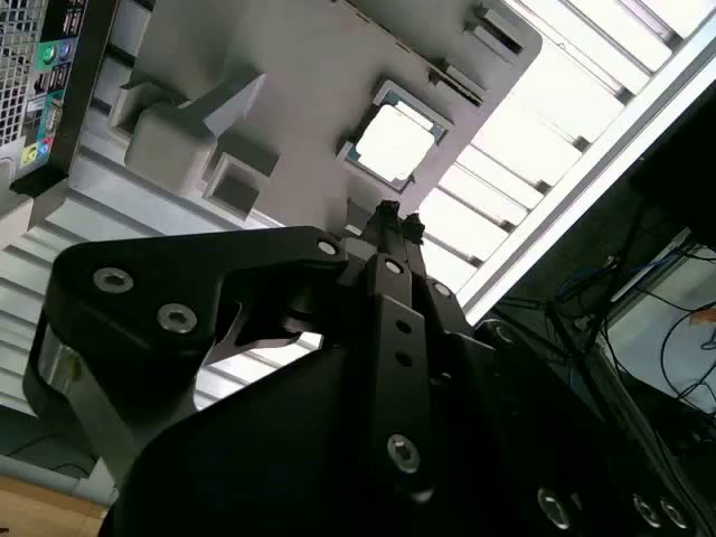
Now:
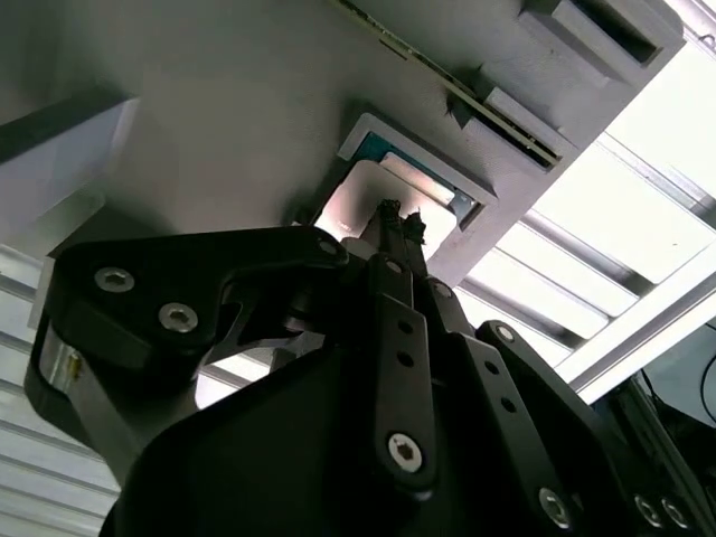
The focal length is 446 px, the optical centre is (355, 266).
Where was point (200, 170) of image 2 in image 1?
[295, 113]
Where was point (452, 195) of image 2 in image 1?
[431, 125]
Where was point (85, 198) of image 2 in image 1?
[227, 129]
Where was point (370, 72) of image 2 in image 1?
[390, 59]
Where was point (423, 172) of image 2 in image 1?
[417, 112]
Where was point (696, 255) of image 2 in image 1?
[572, 167]
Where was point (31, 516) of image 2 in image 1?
hidden
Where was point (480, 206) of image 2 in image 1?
[446, 131]
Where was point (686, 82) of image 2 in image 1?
[551, 66]
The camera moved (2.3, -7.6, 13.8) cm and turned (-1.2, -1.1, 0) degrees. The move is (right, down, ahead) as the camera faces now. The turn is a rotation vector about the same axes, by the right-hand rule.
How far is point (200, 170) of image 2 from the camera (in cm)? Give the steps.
Same point in image 1: (295, 113)
Lens distortion: small
Corrected for the turn = (295, 113) rotated by (1.2, 1.1, 0) degrees = (303, 103)
Disparity in x = 303 - 200 = 103 px
Pixels from centre = 303 - 355 = -52 px
Depth = (focal length · move right - pixels from centre · move ahead) / disparity = (446 · 2.3 - (-52) · 13.8) / 103 = (1025.8 - (-717.6)) / 103 = 1743.4 / 103 = 16.9 cm
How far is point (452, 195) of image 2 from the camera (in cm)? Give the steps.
Same point in image 1: (431, 125)
Lens distortion: small
Corrected for the turn = (431, 125) rotated by (1.2, 1.1, 0) degrees = (440, 114)
Disparity in y = 114 - 195 = -81 px
Pixels from centre = 114 - 266 = -152 px
Depth = (focal length · move down - pixels from centre · move ahead) / disparity = (446 · (-7.6) - (-152) · 13.8) / (-81) = (-3389.6 - (-2097.6)) / (-81) = -1292 / (-81) = 16.0 cm
